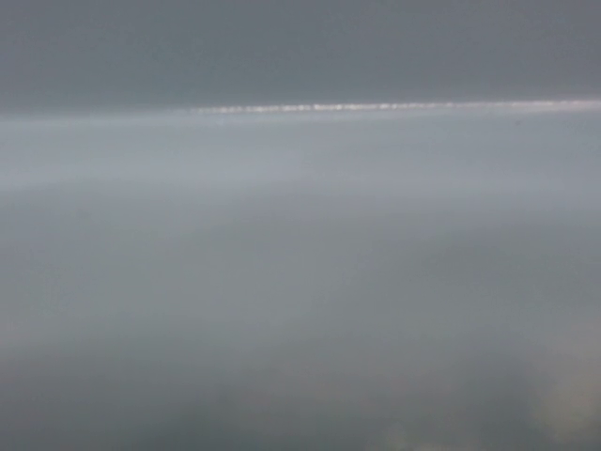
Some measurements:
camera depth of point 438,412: 0.02 m
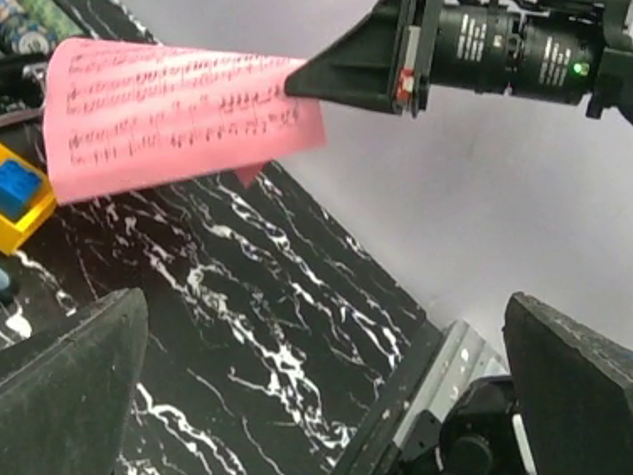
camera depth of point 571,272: 0.75 m
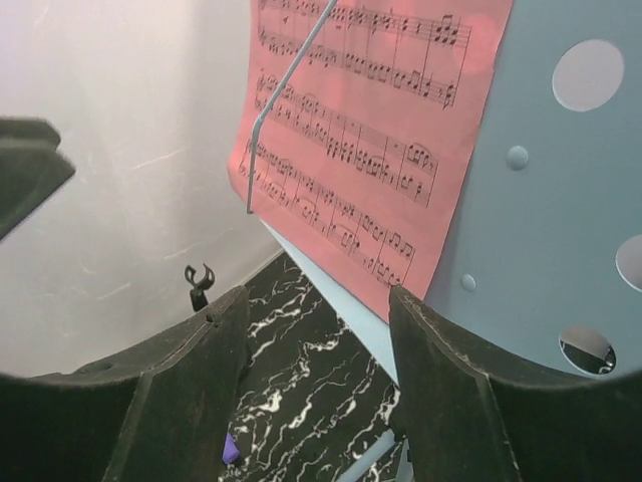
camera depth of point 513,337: 0.17 m
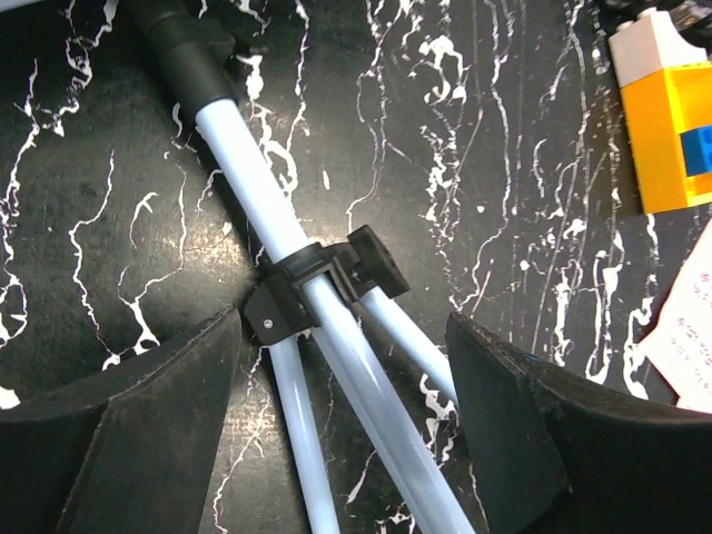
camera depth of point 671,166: 0.30 m
